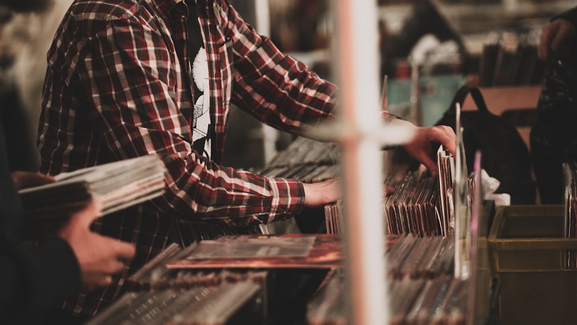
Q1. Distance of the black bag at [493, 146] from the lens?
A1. 9.2 feet.

